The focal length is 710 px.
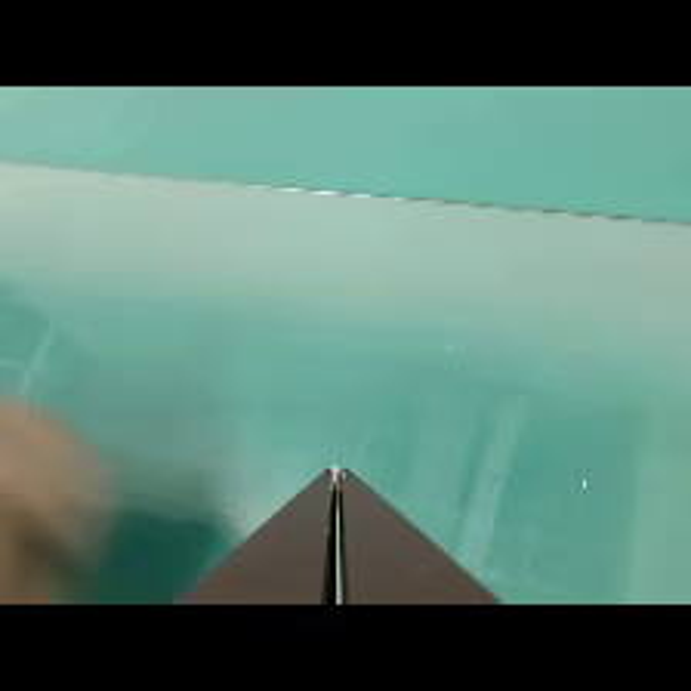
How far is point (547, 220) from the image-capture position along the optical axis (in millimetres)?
655

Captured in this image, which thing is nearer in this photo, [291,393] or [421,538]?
[421,538]

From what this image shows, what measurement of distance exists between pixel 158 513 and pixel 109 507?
45 mm

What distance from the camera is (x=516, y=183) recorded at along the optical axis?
66.9cm

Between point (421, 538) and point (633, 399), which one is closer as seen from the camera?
point (421, 538)

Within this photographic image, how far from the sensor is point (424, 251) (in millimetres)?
670

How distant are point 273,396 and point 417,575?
1.723 ft

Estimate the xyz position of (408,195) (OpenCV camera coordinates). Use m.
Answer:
(0.109, -0.188, 0.708)

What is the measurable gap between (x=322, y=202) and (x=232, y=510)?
329 mm

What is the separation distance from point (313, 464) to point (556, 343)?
233 mm

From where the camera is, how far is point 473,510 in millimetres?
558

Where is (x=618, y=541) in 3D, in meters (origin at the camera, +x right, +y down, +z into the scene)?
(0.237, 0.117, 0.527)

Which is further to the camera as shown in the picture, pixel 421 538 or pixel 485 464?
pixel 485 464

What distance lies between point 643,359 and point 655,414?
49 mm

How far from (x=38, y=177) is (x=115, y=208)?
0.118 m

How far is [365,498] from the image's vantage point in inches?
6.04

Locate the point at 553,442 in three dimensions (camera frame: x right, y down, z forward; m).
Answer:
(0.204, 0.047, 0.570)

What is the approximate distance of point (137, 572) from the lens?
1.892ft

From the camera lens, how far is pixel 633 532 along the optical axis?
0.528 metres

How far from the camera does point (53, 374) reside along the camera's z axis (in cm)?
69.9

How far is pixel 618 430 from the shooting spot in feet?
1.852
